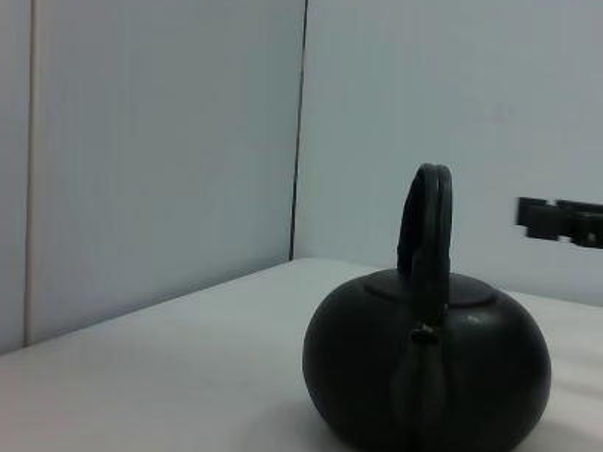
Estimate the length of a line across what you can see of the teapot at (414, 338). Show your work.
Actual span ≈ 11.7 cm
Edges: (311, 398), (498, 290)
Span in the image = √((498 - 311)² + (398 - 290)²) = 216 px
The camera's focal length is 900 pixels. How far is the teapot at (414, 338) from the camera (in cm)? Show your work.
Depth = focal length × actual span / span in the image = 900 × 11.7 / 216 = 48.8 cm
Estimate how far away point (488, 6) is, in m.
0.884
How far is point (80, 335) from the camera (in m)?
0.687
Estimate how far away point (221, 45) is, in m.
0.834
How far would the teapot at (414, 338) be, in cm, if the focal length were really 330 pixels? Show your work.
Depth = focal length × actual span / span in the image = 330 × 11.7 / 216 = 17.9 cm
